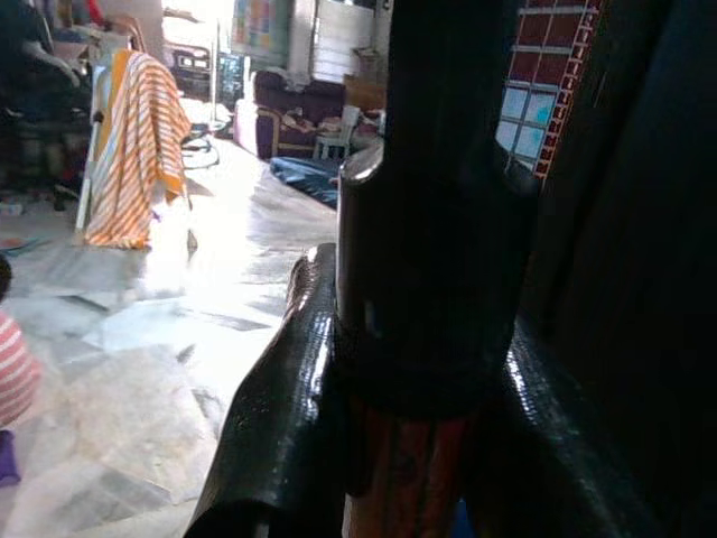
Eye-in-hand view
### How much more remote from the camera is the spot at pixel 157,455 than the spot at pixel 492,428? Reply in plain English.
The camera's distance to the spot at pixel 157,455 is greater than its distance to the spot at pixel 492,428 by 1.047 m.

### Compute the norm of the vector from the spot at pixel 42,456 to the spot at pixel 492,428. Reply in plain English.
From the spot at pixel 42,456 to the spot at pixel 492,428 it is 1.314 m.

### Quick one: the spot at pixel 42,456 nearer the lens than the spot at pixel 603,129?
no

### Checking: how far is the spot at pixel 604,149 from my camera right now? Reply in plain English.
The spot at pixel 604,149 appears at a camera distance of 0.706 m.

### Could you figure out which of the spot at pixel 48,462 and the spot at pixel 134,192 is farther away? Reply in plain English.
When the spot at pixel 48,462 and the spot at pixel 134,192 are compared by camera distance, the farther is the spot at pixel 134,192.

